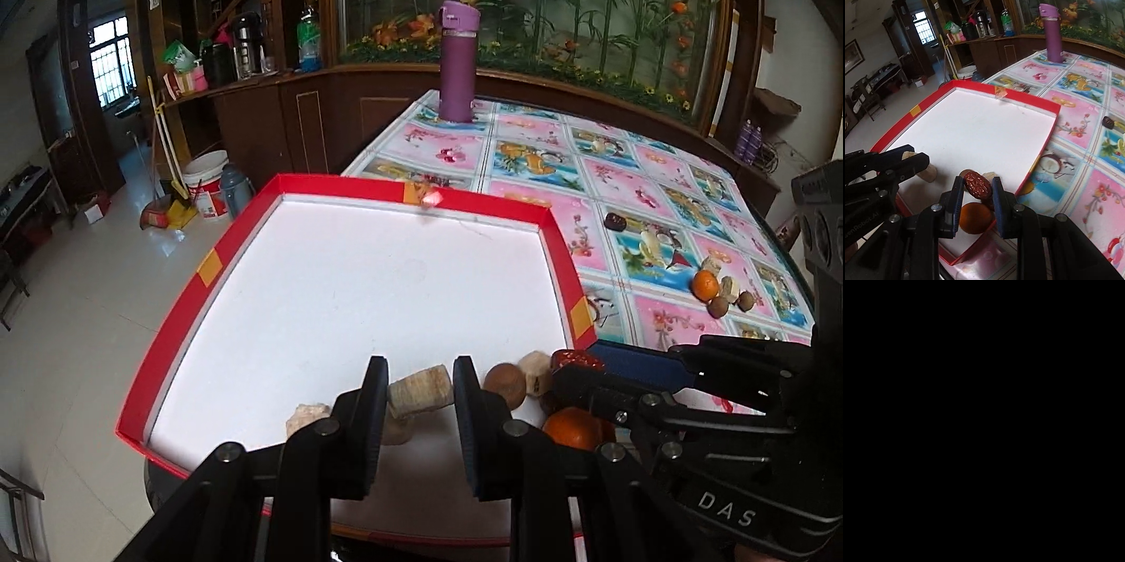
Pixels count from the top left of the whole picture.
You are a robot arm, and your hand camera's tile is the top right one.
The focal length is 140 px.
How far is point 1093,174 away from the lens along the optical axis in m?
0.142

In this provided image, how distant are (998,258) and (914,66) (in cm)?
411.8

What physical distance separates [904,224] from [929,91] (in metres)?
2.727

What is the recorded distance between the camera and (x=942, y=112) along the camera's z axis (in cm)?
28.6

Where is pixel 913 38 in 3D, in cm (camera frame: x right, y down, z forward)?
(-167.2, -245.4, 244.8)

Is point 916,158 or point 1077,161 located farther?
point 1077,161

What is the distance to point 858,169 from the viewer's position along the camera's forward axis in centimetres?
10.4

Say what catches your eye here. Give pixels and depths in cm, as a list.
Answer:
- red date (978,187): 11.5 cm

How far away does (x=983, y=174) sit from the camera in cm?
16.0

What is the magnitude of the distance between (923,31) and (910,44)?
2.157 m

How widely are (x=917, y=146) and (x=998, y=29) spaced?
1540 mm

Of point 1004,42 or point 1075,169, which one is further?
point 1004,42

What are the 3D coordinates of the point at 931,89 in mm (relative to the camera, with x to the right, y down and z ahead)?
(-1026, -975, 2479)

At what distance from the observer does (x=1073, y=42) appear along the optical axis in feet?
2.610

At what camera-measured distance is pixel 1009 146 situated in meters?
0.200

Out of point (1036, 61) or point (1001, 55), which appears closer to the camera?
point (1036, 61)

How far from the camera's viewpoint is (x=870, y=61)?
9.322ft

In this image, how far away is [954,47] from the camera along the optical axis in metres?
1.678
